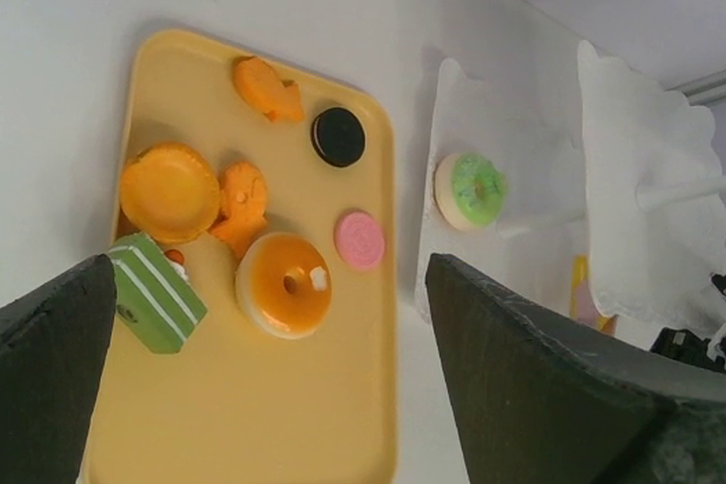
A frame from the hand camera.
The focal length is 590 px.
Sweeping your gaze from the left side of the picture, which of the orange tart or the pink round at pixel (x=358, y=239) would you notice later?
the pink round

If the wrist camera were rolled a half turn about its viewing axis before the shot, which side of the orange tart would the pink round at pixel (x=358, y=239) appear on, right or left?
left

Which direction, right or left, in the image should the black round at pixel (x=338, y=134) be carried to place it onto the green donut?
right

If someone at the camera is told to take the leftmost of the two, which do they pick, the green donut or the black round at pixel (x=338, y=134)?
the black round

